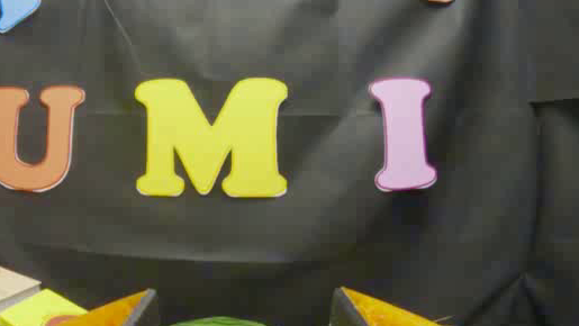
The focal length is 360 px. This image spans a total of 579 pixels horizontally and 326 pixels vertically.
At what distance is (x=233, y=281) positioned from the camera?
0.799 m

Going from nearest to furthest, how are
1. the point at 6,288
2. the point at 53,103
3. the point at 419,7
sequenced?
the point at 6,288, the point at 53,103, the point at 419,7

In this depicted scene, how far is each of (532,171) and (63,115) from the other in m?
1.244

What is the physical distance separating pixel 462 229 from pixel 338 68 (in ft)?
1.883

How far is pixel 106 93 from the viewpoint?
76.9 centimetres

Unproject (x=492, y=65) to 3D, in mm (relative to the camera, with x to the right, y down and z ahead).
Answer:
(564, -286, 843)

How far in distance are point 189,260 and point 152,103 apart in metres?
0.422

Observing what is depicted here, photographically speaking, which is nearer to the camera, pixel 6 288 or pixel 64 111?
pixel 6 288

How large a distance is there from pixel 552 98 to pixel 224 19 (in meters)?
0.878

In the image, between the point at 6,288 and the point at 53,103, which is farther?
the point at 53,103

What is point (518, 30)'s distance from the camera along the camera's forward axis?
0.833 meters

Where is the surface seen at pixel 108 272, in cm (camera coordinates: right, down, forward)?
(-42.7, 31.5, 76.1)

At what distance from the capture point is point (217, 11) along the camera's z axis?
0.786 meters

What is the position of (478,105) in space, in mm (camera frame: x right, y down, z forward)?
(501, -161, 851)

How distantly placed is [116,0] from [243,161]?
22.48 inches

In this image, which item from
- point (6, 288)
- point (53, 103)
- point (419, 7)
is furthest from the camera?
point (419, 7)

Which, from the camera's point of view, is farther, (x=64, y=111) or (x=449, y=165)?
(x=449, y=165)

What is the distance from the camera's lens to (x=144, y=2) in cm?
75.9

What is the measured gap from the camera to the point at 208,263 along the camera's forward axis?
79.1 centimetres

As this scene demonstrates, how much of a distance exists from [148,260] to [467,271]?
82.0 cm

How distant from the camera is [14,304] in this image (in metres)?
0.536

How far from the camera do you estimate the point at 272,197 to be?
817mm

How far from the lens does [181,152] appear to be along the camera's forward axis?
0.790 metres
